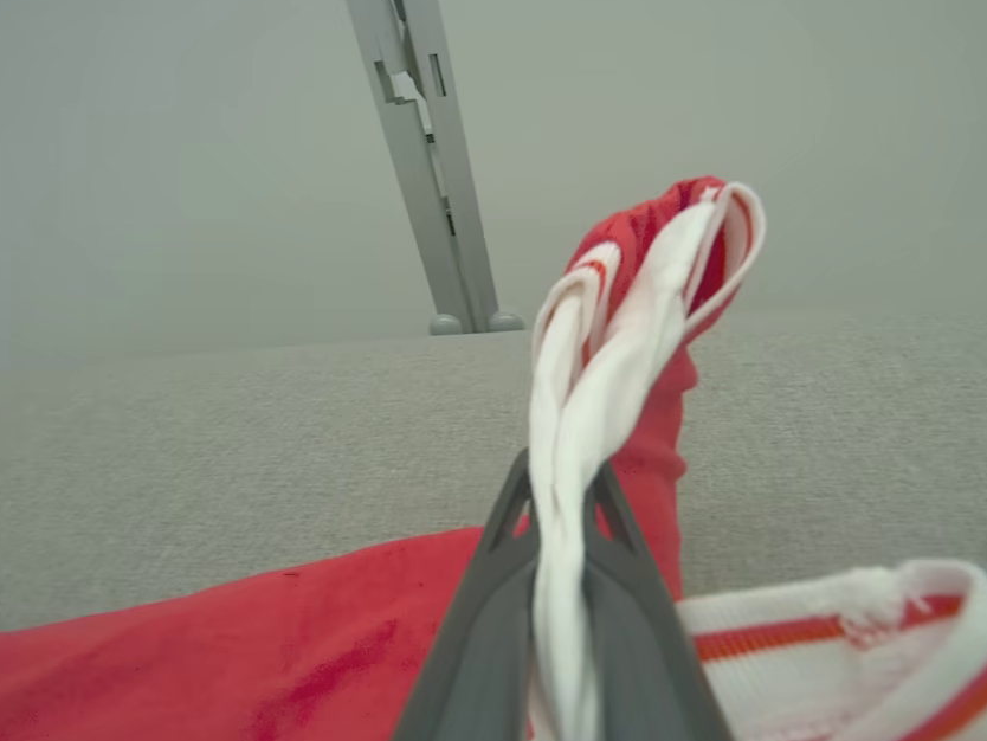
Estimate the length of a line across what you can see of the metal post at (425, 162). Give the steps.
Real size ≈ 7.9 cm
Edges: (395, 170), (468, 151)
Size in pixels = √((468 − 395)² + (170 − 151)²) = 75 px
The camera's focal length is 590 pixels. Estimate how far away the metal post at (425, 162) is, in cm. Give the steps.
Depth = focal length × real size ÷ size in pixels = 590 × 7.9 ÷ 75 = 62.1 cm
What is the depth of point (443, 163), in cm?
58.3
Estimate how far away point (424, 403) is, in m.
0.315
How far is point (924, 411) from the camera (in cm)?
25.2
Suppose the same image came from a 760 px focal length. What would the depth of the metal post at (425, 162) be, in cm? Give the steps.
Depth = focal length × real size ÷ size in pixels = 760 × 7.9 ÷ 75 = 80.1 cm
